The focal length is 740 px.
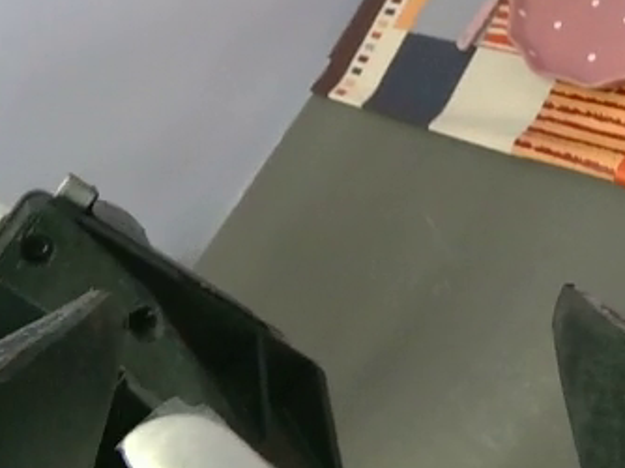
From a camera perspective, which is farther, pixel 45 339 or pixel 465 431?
pixel 465 431

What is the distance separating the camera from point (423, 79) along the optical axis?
0.674 m

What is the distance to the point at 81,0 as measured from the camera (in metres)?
0.663

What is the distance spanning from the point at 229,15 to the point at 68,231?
595 mm

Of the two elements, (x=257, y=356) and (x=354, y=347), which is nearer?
(x=257, y=356)

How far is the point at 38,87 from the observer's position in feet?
2.227

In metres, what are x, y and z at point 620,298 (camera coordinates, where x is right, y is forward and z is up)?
(0.207, 0.483, -0.044)

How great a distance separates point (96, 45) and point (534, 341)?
471mm

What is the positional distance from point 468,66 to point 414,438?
1.059 feet

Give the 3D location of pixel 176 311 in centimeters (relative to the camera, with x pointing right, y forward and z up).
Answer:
(-3.8, 21.1, -2.2)

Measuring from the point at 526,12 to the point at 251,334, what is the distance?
1.603 feet

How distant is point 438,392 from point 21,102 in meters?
0.450

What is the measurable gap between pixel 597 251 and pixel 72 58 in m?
0.490

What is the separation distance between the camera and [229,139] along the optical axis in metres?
0.809

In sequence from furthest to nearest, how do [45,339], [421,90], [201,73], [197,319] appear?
1. [201,73]
2. [421,90]
3. [197,319]
4. [45,339]

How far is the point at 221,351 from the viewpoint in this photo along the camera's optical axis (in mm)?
217

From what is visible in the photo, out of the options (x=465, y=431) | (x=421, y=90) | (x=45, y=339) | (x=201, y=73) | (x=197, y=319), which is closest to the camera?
(x=45, y=339)

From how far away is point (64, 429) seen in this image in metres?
0.123

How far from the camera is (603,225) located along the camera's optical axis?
1.670ft

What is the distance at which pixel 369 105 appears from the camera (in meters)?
0.708

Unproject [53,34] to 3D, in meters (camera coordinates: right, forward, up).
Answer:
(-0.232, 0.664, 0.179)

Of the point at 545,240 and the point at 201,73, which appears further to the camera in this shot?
the point at 201,73

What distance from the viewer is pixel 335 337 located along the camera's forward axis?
24.90 inches
